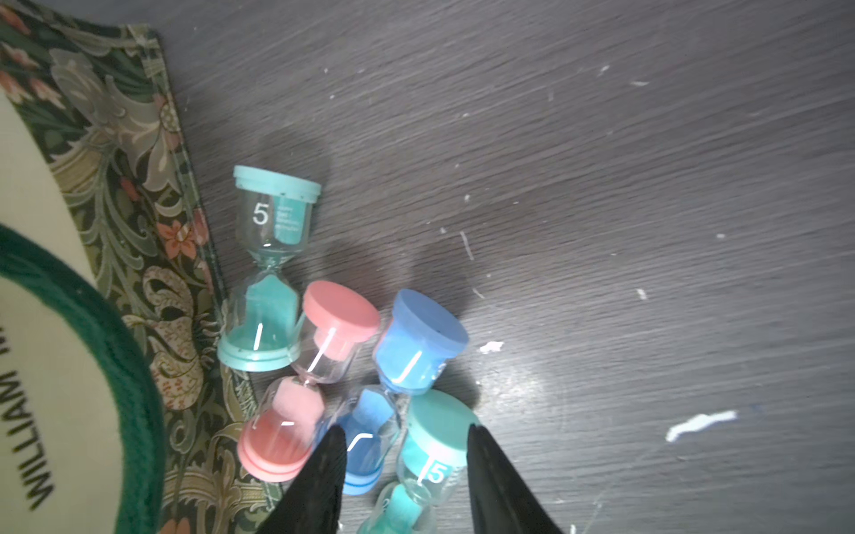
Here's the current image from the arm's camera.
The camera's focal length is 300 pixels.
[request] In the direction the gripper is pointing, how far off is the blue hourglass at column 370, row 443? Use a full sentence.
[reply] The gripper's remaining advance to be level with the blue hourglass at column 370, row 443 is 46 millimeters.
[request] How far are the tips of the gripper jaws from the teal hourglass at column 432, row 457? Use a full sentence.
[reply] The gap from the gripper tips to the teal hourglass at column 432, row 457 is around 64 millimeters.
[request] Sighting down the gripper, is the blue hourglass at column 370, row 443 within 30 millimeters of that line? (Y/N)
[reply] N.
[request] What's the camera's distance to the pink hourglass at column 304, row 384? Use a full sentence.
[reply] Along the camera's viewing axis, the pink hourglass at column 304, row 384 is 177 millimeters out.
[request] Follow the gripper's pointing line: does it get within 50 millimeters of the pink hourglass at column 304, row 384? (Y/N)
[reply] N.
